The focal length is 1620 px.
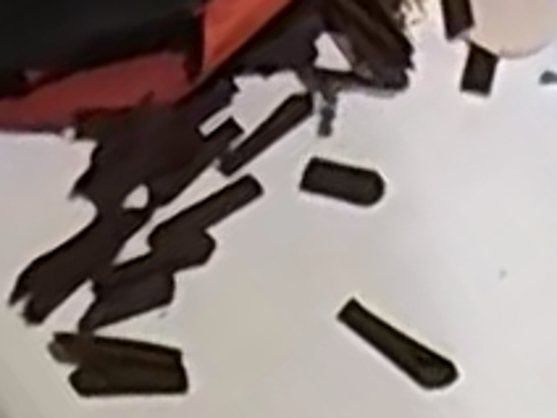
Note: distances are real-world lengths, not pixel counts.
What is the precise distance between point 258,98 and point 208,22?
3.6cm

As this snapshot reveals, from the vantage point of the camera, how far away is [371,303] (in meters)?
0.521

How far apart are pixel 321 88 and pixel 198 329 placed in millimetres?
98

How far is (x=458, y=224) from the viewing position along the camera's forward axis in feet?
1.752

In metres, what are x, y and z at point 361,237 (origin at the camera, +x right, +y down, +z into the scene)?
(0.027, 0.010, 0.535)

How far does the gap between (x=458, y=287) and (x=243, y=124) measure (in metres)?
0.094

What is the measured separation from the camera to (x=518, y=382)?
1.662 ft

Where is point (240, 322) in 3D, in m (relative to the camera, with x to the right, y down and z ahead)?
(-0.012, 0.036, 0.522)

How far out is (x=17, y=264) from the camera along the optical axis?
1.756 feet

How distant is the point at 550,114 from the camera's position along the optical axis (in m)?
0.553

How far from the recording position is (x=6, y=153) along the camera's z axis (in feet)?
1.822

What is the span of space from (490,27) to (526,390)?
0.136 metres

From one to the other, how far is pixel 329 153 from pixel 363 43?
4.4 cm

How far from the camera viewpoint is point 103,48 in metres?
0.562

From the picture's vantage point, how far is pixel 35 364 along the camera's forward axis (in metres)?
0.522

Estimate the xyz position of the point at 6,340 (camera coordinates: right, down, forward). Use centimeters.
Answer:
(-8.6, 4.2, 52.5)

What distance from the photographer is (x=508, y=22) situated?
1.860ft
